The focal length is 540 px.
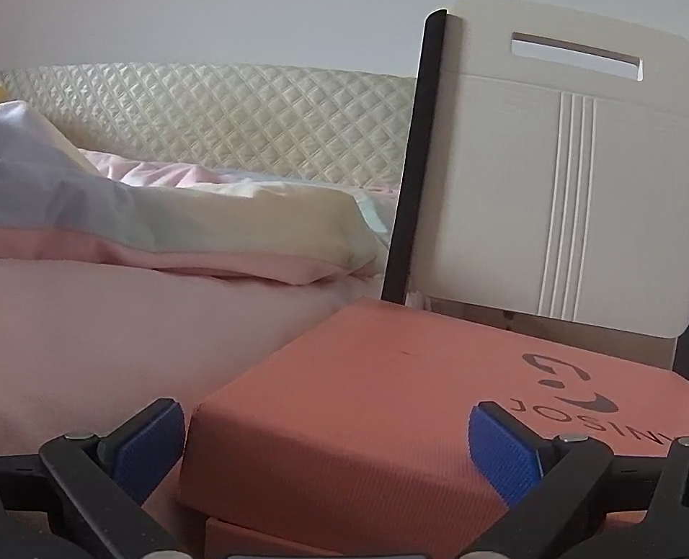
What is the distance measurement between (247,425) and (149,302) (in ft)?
0.467

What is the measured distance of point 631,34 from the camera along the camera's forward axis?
0.475 metres

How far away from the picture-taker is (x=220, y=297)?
0.316 metres

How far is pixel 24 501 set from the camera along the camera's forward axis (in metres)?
0.080

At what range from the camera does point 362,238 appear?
0.551 meters

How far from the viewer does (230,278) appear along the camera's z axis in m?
0.381

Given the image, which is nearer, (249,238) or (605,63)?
(249,238)

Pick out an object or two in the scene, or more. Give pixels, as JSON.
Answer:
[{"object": "salmon box", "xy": [446, 410]}]

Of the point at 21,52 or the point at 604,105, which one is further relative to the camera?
the point at 21,52

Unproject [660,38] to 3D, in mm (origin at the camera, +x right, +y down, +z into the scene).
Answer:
(344, -259, 468)

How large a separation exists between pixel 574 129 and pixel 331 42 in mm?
1032

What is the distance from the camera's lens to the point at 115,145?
4.447ft

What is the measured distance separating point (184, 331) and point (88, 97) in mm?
1460

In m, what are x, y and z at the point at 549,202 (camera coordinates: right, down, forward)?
(0.192, -0.072, 0.478)

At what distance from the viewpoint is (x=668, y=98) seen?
46.1 centimetres

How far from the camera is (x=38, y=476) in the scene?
0.080 meters

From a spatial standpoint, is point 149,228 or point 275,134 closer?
point 149,228

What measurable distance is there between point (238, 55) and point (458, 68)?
1063mm
